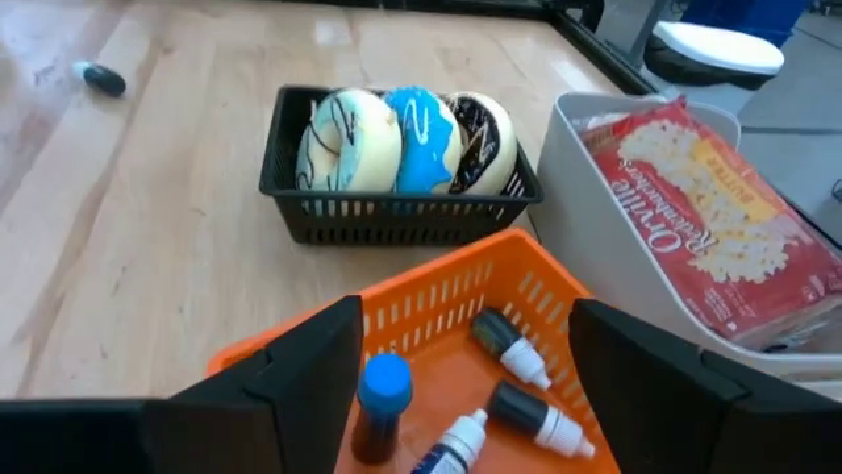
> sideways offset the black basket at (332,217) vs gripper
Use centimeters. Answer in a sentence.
I need to move sideways to line up with the black basket at (332,217), and the move is 6.0 centimeters to the left.
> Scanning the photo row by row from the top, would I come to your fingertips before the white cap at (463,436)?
Yes.
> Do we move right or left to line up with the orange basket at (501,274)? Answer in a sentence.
To bring the tool in line with the orange basket at (501,274), nudge it right.
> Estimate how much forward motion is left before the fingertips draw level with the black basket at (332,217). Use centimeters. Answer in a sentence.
The forward distance from the fingertips along the tool axis to the black basket at (332,217) is 12.2 centimeters.
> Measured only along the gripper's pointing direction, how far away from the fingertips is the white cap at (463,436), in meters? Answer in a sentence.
To be level with the white cap at (463,436), the gripper must still advance 0.038 meters.
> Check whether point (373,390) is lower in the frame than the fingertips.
Yes.
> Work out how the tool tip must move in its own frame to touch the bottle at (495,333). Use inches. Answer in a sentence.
The hand-frame displacement from the fingertips to the bottle at (495,333) is 1.0 inches to the right, 2.4 inches down and 3.4 inches forward.
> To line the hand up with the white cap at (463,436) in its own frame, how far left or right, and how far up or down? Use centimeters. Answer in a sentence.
The sideways and vertical offset from the gripper's axis to the white cap at (463,436) is 0.5 centimeters to the right and 7.9 centimeters down.
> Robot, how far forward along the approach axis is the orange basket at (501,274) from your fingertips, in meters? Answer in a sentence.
Measured along the approach axis, the fingertips are short of the orange basket at (501,274) by 0.098 meters.
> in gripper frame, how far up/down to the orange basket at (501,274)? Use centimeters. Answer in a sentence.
The TCP, moving up or down in the end effector's frame to center on the orange basket at (501,274), needs to go 3.5 centimeters down.
